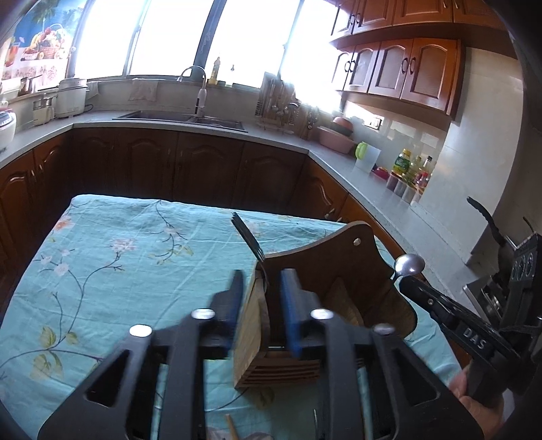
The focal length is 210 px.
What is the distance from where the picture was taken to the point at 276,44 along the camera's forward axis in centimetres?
125.9

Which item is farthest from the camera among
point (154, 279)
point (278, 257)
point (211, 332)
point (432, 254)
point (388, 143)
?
point (388, 143)

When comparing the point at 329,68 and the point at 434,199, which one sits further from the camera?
the point at 329,68

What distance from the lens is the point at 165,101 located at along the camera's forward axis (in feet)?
4.039

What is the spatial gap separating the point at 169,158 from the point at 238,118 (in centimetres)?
67.7

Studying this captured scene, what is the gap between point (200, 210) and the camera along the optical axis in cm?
42.8

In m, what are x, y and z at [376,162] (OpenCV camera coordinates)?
(0.791, -0.408, 1.235)

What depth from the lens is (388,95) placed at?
79.6 centimetres

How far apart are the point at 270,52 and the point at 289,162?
1072 millimetres

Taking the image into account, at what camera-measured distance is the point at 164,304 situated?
233 mm

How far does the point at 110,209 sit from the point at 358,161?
1182 mm

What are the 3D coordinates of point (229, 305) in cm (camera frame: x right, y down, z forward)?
(-1.4, 3.6, 8.6)

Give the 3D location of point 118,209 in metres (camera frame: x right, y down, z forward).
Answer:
(-0.286, -0.026, 0.348)

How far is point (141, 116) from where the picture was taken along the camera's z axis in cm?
112.0

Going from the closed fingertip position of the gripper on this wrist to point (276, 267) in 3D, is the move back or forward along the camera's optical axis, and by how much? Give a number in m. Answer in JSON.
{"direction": "forward", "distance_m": 0.019}

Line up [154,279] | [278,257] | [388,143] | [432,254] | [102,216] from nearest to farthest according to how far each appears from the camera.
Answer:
[278,257]
[154,279]
[102,216]
[432,254]
[388,143]

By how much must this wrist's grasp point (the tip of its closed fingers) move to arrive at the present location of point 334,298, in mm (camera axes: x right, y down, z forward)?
(61, 28, 27)

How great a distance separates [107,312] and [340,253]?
269mm

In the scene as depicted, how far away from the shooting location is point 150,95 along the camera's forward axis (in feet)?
3.851

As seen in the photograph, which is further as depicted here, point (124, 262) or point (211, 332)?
point (124, 262)

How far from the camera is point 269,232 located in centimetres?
42.0

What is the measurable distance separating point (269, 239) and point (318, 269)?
0.248 metres

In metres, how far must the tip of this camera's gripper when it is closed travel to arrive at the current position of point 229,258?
0.214

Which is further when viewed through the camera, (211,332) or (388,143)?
(388,143)

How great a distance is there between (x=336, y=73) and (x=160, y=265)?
174.0 centimetres

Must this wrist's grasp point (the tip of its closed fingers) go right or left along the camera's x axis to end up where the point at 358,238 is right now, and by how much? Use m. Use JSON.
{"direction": "right", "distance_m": 0.075}

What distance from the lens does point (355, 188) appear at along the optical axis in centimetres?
70.7
